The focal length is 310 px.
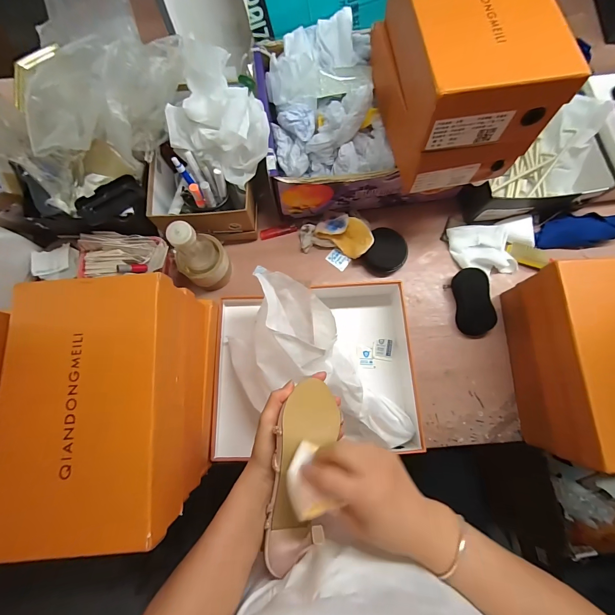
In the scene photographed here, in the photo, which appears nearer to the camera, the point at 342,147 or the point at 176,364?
the point at 176,364

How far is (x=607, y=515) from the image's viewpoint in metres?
0.796

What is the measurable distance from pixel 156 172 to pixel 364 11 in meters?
0.492

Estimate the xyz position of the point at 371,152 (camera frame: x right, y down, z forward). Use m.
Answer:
(0.116, -0.279, 0.559)

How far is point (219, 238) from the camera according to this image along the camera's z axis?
62.9 cm

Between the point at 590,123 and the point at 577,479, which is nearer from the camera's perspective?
the point at 590,123

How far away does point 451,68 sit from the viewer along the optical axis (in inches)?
14.29

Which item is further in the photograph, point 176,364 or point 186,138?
point 186,138

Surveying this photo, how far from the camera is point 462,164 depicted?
0.470 metres

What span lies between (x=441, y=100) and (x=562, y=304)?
0.333 meters

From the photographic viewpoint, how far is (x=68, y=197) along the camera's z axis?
56.1cm

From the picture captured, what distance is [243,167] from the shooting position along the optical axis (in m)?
0.550

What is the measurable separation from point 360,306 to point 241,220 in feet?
0.950

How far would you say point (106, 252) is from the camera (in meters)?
0.601

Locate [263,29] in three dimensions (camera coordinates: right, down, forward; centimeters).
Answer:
(-8.3, -52.3, 58.2)

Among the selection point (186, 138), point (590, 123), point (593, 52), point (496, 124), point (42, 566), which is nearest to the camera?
point (496, 124)

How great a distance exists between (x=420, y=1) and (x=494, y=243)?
423 millimetres

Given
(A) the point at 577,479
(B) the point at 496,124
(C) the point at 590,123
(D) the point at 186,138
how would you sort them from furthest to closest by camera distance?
(A) the point at 577,479, (C) the point at 590,123, (D) the point at 186,138, (B) the point at 496,124

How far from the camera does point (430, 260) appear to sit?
64.2 centimetres

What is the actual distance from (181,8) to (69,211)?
0.437 meters

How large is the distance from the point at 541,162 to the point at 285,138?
1.761ft

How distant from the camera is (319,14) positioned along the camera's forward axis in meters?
0.567

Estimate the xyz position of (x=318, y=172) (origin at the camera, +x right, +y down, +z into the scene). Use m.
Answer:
(0.022, -0.264, 0.604)
